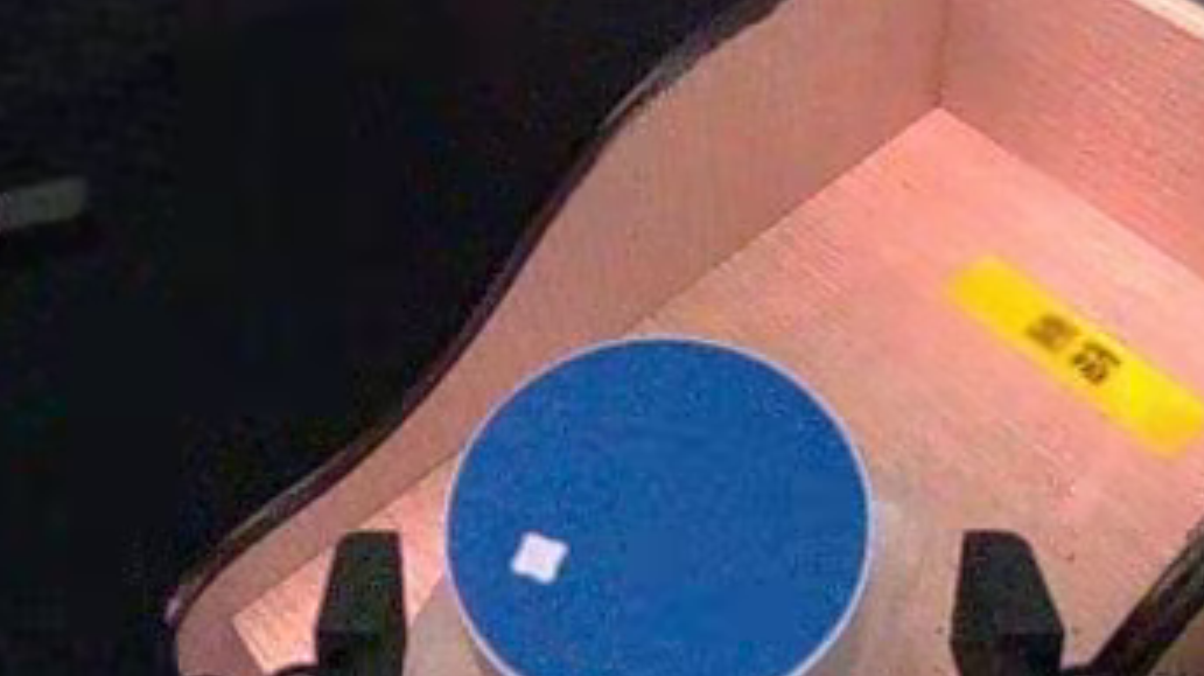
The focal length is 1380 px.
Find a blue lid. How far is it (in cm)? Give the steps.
Position in the image: (659, 530)
Endpoints: (517, 393), (797, 673)
Span in the image = sqrt((797 - 517)^2 + (673 - 393)^2) = 396 px
Physical span: about 5.1 cm
Depth = focal length * physical span / span in the image = 1380 * 5.1 / 396 = 17.8 cm
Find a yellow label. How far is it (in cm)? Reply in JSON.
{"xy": [1079, 352], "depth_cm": 24.6}
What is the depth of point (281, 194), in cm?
41.0
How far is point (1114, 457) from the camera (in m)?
0.231
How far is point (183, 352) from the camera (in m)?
0.372
